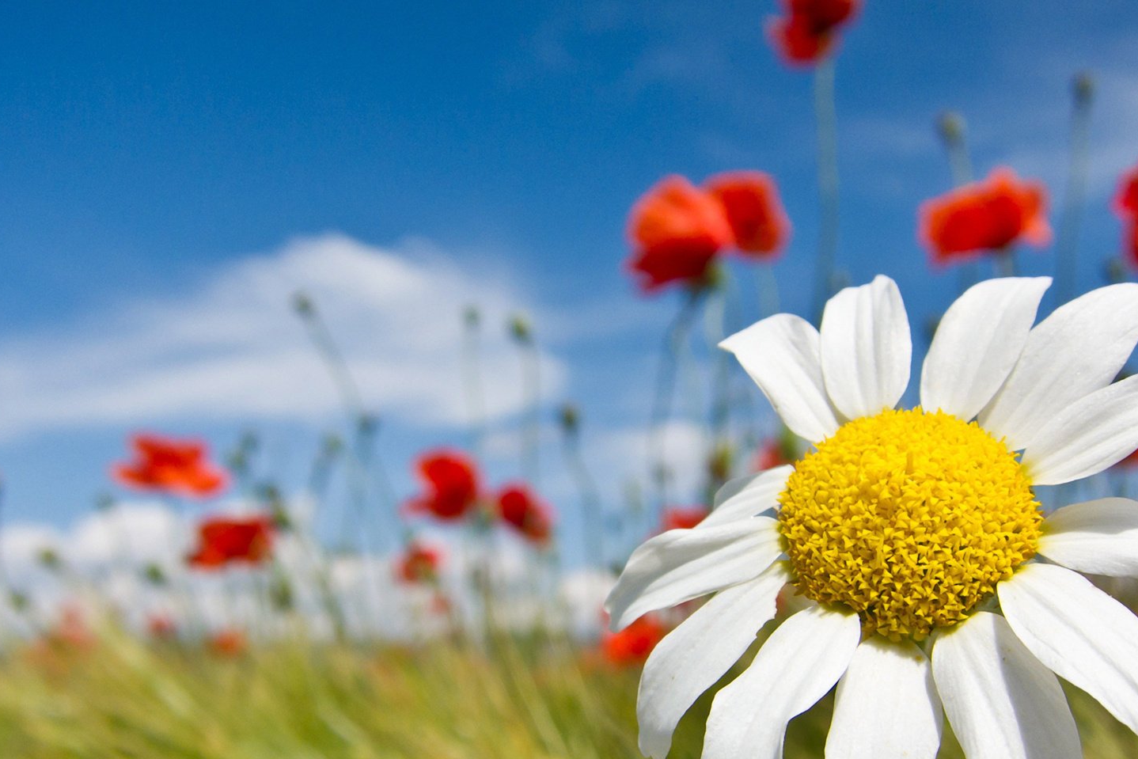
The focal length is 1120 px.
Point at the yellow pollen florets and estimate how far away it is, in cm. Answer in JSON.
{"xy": [908, 518], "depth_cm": 7.1}
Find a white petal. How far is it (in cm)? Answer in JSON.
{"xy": [1014, 738], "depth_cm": 6.4}
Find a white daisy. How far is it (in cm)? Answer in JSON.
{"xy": [931, 564], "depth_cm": 7.0}
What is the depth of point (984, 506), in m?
0.07
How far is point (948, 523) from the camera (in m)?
0.07
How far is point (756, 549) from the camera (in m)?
0.08
